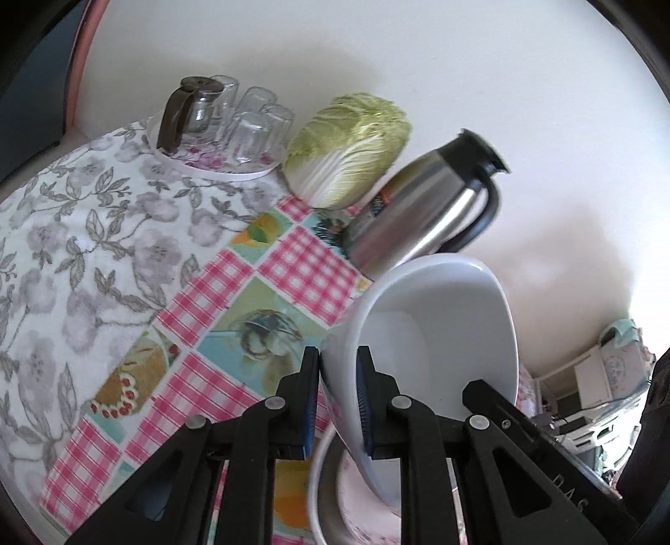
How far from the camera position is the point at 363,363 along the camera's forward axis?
0.095 meters

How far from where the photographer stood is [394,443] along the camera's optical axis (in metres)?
0.063

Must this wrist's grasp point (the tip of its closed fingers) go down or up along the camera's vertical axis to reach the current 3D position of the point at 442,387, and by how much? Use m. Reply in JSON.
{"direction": "down", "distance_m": 0.029}

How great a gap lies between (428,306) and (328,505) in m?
0.172

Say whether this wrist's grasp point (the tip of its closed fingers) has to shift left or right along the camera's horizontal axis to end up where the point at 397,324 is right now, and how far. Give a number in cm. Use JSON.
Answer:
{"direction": "right", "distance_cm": 3.9}

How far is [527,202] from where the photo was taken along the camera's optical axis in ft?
1.342

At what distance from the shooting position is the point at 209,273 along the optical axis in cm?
26.3

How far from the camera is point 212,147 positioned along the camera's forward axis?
1.138 feet

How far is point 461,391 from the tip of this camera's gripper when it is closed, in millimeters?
85

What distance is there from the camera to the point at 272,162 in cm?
40.2

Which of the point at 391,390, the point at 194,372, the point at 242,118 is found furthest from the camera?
the point at 242,118

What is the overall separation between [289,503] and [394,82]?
62.9 centimetres

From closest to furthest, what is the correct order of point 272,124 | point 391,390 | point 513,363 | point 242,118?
point 391,390 → point 513,363 → point 242,118 → point 272,124

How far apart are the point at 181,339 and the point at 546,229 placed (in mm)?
689

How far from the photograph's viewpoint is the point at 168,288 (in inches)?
8.92

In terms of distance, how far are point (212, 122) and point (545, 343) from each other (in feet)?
3.466

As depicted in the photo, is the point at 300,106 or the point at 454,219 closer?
the point at 454,219

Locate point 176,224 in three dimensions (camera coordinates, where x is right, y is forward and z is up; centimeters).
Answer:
(-19.3, 26.4, 7.8)

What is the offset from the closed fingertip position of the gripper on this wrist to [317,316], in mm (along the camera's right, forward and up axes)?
(-20, 185, 0)

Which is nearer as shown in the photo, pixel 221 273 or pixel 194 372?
pixel 194 372

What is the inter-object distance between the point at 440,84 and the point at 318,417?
556mm

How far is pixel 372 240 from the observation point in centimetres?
37.9

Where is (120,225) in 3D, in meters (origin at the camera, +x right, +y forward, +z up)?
(-0.250, 0.217, 0.074)

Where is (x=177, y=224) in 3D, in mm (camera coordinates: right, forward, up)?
(-191, 265, 77)

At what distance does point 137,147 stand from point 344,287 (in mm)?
410

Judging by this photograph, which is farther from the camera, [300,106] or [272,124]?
[300,106]

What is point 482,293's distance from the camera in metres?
0.125
